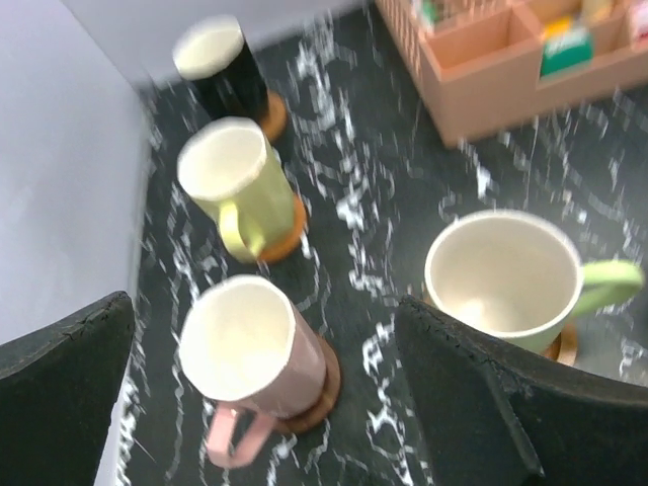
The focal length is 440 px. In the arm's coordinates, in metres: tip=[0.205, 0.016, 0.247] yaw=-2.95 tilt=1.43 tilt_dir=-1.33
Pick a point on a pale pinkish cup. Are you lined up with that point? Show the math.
Pale pinkish cup: at (251, 358)
Where the gripper would land, going straight down: (372, 418)
Error right in the picture ≈ -0.082 m
Error up in the picture ≈ 0.041 m
Picture right, in the arm's axes = (cos(yaw), sin(yaw)) = (cos(-2.95), sin(-2.95)) = (-0.982, -0.190)
Picture up, in the arm's axes = (-sin(yaw), cos(yaw)) = (0.190, -0.982)
Move = error right × picture right + error up × picture up = -0.082 × (-0.982, -0.190) + 0.041 × (0.190, -0.982) = (0.088, -0.025) m
Goal = tip + move = (0.205, 0.016) + (0.088, -0.025) = (0.293, -0.009) m
Length of the move = √(0.088² + (-0.025)²) = 0.091 m
Lined up (within 0.02 m)? 0.091 ≥ 0.02, so no
